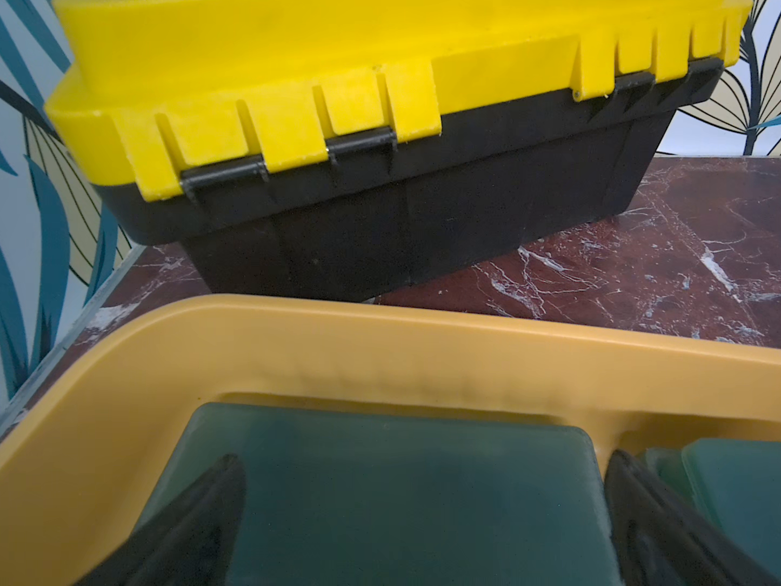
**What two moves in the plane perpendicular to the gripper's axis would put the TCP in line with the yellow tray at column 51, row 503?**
14.3cm to the left / 5.3cm down

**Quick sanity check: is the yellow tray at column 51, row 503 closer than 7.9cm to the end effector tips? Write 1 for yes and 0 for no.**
0

